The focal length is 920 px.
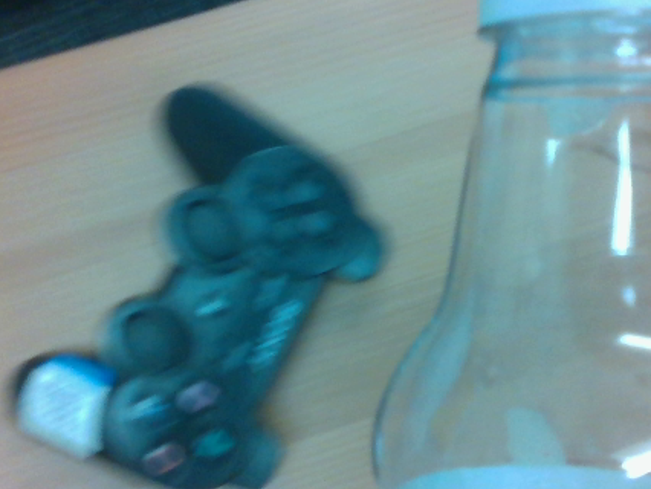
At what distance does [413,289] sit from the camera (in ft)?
1.129

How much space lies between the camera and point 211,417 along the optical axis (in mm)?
308

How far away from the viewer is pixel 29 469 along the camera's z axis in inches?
13.22

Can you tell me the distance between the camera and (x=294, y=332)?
32.6cm

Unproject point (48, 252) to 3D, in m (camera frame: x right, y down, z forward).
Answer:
(-0.101, 0.003, 0.341)

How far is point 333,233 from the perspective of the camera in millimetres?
315

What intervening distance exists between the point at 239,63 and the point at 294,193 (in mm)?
69

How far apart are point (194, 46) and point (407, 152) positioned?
0.091m

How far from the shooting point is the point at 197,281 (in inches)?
12.22

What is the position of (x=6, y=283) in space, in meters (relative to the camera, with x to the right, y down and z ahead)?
(-0.116, 0.014, 0.340)

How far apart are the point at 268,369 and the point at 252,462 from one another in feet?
0.104

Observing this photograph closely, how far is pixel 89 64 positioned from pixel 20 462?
0.486 ft

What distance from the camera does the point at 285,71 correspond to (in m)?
0.353

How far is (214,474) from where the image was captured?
310 millimetres

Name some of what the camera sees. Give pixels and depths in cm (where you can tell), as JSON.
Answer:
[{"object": "bottle", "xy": [605, 248]}, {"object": "black game controller", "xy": [223, 310], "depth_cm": 31.0}]
